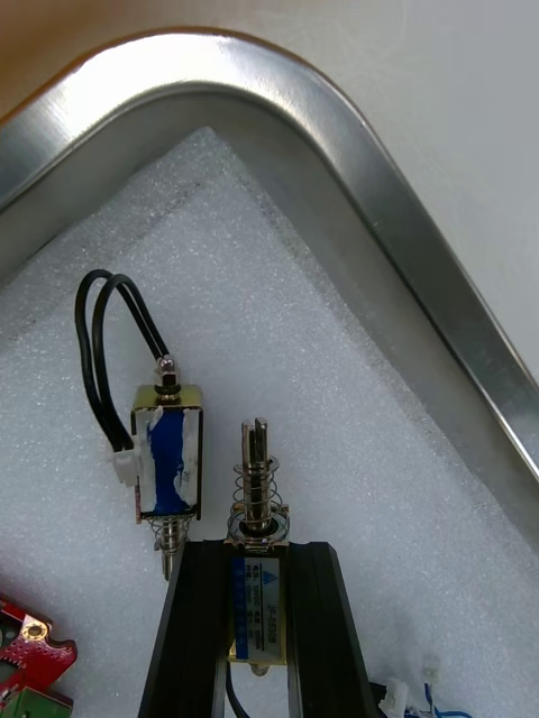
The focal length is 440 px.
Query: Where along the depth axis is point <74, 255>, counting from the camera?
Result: 10.4cm
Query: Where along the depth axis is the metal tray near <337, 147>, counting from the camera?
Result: 8.2cm
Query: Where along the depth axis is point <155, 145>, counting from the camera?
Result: 9.6cm
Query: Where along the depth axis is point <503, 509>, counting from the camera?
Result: 12.9cm
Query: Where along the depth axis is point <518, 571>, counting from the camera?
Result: 13.5cm
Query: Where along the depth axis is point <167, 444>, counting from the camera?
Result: 10.0cm
